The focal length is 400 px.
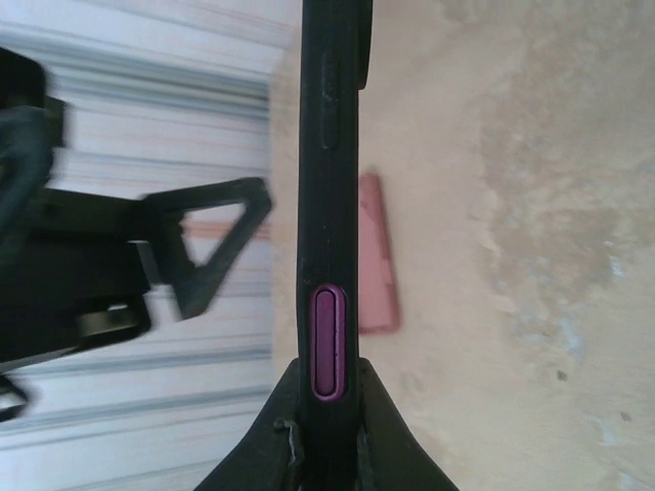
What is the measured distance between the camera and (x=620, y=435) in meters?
0.183

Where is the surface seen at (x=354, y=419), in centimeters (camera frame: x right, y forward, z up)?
(0.5, 6.3, -2.8)

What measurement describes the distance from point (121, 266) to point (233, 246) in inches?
2.15

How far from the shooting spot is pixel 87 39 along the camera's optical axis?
1.967 feet

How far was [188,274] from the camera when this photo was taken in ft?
0.632

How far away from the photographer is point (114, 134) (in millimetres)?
672

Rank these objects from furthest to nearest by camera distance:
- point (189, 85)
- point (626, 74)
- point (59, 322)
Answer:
point (189, 85) > point (626, 74) > point (59, 322)

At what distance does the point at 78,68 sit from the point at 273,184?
0.360 m

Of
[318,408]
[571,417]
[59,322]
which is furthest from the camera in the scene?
[571,417]

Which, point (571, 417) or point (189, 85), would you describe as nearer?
point (571, 417)

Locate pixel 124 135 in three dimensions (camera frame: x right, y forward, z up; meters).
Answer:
(-0.340, 0.678, 0.182)

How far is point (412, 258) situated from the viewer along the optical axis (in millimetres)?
329

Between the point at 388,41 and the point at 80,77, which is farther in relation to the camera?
the point at 80,77

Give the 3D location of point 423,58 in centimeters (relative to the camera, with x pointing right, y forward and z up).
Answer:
(7.8, 31.9, 14.7)

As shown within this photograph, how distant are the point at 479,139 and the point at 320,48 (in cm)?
22.2

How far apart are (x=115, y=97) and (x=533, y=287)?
2.315 feet

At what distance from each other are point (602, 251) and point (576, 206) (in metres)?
0.026

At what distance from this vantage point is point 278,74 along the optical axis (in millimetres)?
676

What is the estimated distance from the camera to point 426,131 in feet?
1.033

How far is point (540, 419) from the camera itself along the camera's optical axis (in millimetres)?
219

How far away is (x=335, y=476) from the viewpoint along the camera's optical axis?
63mm

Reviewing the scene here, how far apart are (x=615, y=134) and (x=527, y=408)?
5.98 inches

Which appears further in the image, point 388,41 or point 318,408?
point 388,41
